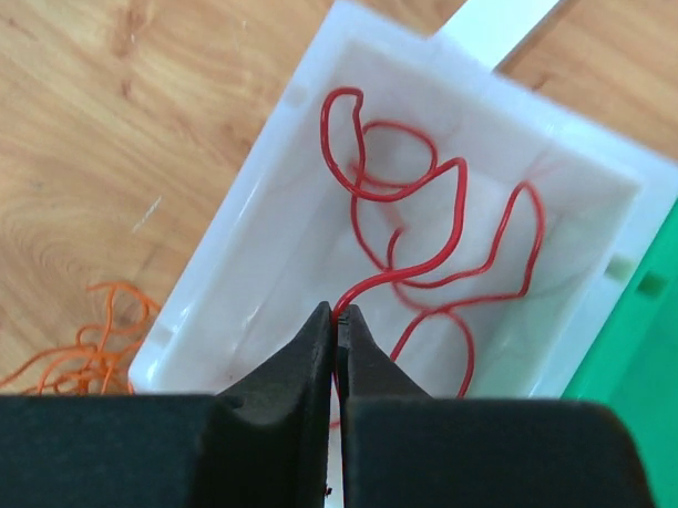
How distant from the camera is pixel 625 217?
0.136 meters

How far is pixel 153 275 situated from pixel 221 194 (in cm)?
5.3

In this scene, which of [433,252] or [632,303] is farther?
[433,252]

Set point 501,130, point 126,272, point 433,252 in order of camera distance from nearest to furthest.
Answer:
point 501,130, point 433,252, point 126,272

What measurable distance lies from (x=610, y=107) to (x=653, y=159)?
0.294 feet

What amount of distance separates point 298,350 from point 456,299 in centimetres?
12.9

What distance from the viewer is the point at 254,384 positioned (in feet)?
0.279

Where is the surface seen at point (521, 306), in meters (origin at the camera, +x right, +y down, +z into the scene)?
(0.079, 0.023, 0.204)

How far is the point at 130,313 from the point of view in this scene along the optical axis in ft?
0.799

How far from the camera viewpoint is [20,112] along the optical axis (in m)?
0.256

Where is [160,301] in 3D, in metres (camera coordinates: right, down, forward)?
(-0.089, 0.024, 0.241)

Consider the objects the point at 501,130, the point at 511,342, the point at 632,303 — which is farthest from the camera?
the point at 511,342

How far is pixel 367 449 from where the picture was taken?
0.032 metres

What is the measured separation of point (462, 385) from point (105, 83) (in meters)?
0.233

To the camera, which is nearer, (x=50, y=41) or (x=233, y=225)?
(x=233, y=225)

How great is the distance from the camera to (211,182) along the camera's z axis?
239 mm

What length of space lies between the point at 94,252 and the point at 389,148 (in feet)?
0.519

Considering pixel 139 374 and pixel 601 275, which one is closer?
pixel 601 275

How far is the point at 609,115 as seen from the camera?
210mm

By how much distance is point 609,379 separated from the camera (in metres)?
0.135

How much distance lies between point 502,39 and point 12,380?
291 millimetres

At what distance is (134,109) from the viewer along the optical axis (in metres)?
0.246

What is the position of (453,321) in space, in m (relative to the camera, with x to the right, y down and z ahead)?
(0.052, 0.031, 0.215)
